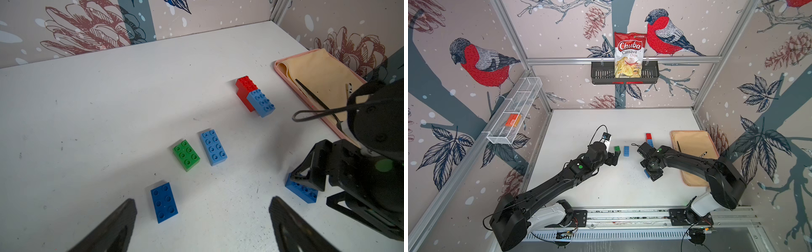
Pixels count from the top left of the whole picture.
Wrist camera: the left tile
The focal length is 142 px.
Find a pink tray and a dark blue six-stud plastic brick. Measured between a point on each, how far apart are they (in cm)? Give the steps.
Pink tray: pixel (277, 64), depth: about 45.4 cm
Dark blue six-stud plastic brick: pixel (163, 203), depth: about 22.8 cm
Offset across the image: about 42.5 cm
Depth offset = 45.4 - 22.8 = 22.6 cm
Distance = sqrt(offset across the image^2 + depth offset^2) = sqrt(42.5^2 + 22.6^2) = 48.1 cm
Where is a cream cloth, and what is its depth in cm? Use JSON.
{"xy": [317, 70], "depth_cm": 48.0}
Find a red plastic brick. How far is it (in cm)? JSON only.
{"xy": [246, 84], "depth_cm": 35.5}
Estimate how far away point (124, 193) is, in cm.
24.5
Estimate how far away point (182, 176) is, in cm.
27.0
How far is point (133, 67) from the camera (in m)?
0.40
